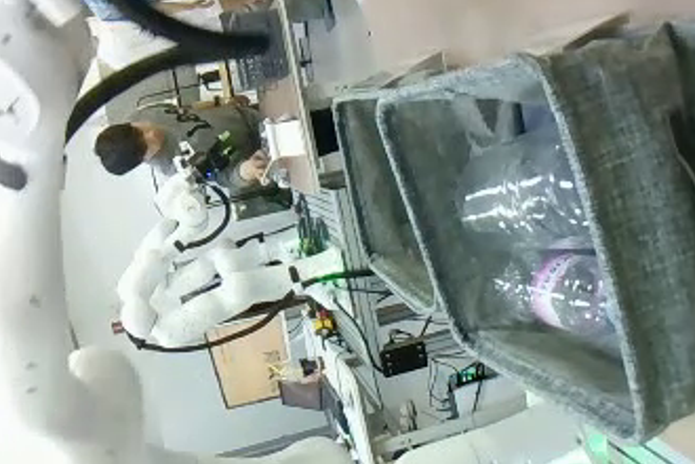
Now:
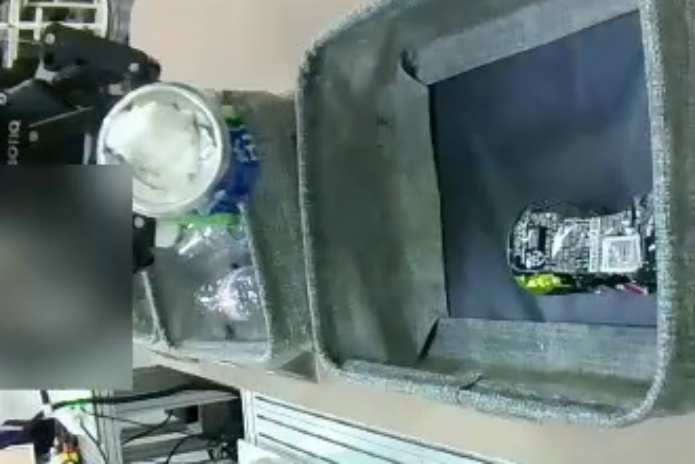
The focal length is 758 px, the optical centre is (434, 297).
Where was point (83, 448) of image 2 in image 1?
[337, 319]
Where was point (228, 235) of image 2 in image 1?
[547, 225]
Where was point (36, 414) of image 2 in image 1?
[287, 293]
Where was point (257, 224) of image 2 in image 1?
[623, 271]
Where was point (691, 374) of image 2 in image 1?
out of view
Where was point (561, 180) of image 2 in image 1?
out of view
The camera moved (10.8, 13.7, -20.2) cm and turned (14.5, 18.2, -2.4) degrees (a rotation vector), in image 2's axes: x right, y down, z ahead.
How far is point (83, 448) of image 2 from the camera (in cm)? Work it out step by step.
In image 1: (337, 319)
Lens distortion: too large to triangulate
Estimated depth ≈ 243.6 cm
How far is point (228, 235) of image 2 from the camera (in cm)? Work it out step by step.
In image 1: (547, 225)
Lens distortion: small
Without the rotation = (547, 225) rotated by (-14.5, -18.2, 2.4) degrees = (302, 419)
Parallax in y = 419 - 235 = 184 px
Pixels from centre = 419 - 297 = 122 px
Depth = (focal length × move down - pixels from centre × move ahead) / parallax = (758 × 13.7 - 122 × (-20.2)) / 184 = (10384.6 - (-2464.4)) / 184 = 12849 / 184 = 69.8 cm
